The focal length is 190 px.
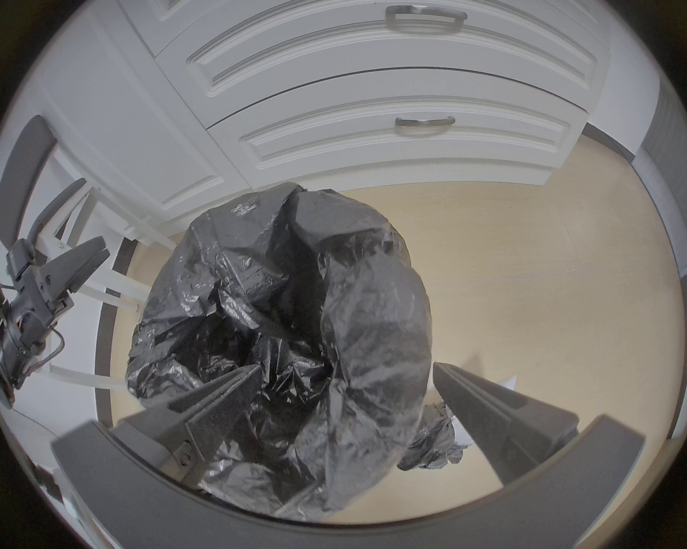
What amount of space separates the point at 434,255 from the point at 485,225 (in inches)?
5.87

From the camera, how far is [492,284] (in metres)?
0.29

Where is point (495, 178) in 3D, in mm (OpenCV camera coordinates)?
(383, -244, 355)

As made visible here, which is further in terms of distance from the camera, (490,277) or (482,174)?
(482,174)

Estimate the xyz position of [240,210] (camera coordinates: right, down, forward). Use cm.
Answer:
(-7.1, -4.4, 11.4)

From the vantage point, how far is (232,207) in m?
0.12

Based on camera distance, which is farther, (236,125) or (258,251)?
(236,125)

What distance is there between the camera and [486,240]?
1.069 ft

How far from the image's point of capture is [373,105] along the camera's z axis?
24.0 centimetres

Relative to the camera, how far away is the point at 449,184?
15.38 inches

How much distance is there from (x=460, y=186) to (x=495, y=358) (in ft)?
1.26

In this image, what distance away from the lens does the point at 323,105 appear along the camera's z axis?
0.24 m

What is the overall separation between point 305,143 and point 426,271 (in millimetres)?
341

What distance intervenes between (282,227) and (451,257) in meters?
0.33

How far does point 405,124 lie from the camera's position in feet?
0.86

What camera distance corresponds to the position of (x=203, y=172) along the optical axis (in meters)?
0.34

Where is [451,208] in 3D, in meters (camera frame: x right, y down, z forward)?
(0.243, -0.150, 0.369)

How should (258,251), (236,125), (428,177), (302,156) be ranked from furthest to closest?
(428,177)
(302,156)
(236,125)
(258,251)

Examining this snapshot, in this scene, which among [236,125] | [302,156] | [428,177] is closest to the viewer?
[236,125]

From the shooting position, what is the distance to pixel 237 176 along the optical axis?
0.37m

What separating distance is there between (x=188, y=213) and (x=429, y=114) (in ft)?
2.31

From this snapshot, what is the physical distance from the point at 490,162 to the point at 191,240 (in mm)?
543

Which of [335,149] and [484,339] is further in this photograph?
[335,149]
